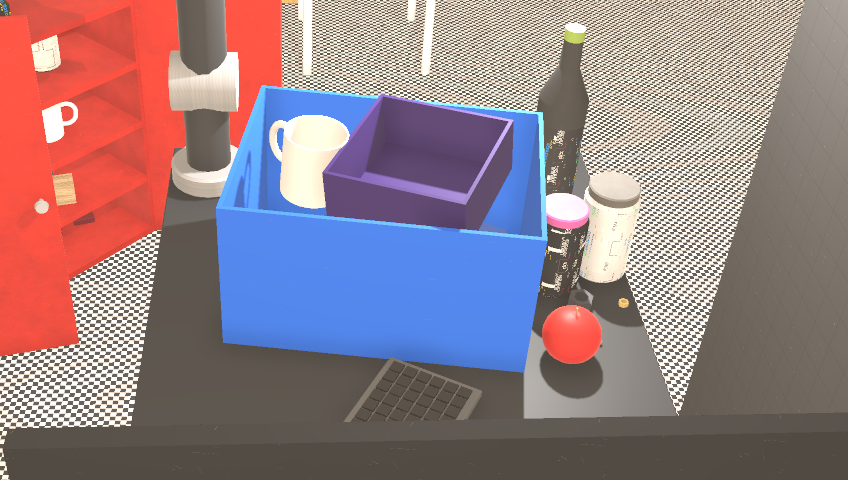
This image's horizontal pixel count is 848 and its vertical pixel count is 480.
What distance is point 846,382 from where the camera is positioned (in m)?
1.64

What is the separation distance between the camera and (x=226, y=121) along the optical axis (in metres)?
1.68

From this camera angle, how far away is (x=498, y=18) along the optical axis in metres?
3.93

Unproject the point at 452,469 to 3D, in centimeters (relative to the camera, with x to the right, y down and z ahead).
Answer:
(2.2, 17.6, 84.8)

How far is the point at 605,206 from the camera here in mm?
1538

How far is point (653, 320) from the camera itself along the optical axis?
105.75 inches

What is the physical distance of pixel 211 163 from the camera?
5.589 feet

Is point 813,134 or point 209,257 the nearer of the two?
point 209,257

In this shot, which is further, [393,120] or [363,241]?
[393,120]

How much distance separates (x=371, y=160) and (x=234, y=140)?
1.18 metres

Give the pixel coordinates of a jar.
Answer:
(563, 244)

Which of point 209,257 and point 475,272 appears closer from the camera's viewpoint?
point 475,272

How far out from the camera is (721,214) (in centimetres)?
306.4

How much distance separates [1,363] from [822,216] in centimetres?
172.1

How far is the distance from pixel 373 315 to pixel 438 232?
6.29 inches

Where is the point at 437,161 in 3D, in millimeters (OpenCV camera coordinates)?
(19, -108, 1523)

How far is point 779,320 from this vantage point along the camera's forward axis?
6.122 feet

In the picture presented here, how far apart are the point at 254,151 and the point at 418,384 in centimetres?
39.8

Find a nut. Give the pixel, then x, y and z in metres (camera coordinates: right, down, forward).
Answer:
[581, 298], at (0.225, 0.084, 1.579)
